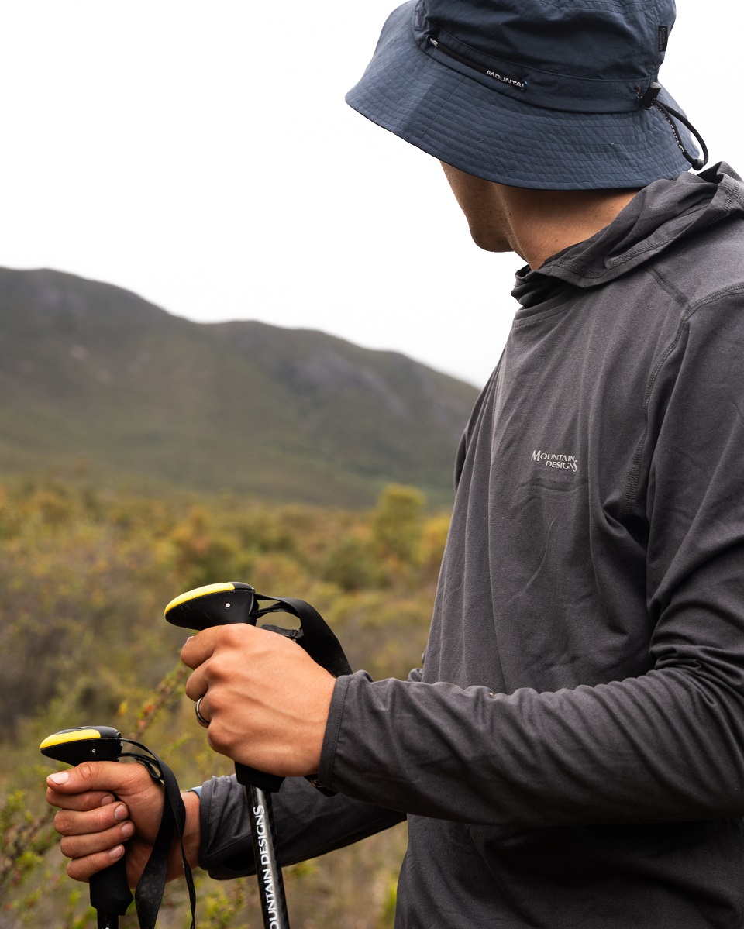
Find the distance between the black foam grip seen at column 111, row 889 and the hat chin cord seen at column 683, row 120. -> 76.2 cm.
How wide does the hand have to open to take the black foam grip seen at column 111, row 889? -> 3.3 cm.
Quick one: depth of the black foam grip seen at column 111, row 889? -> 106.6 cm.
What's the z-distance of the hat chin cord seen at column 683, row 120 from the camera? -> 106.7 cm.
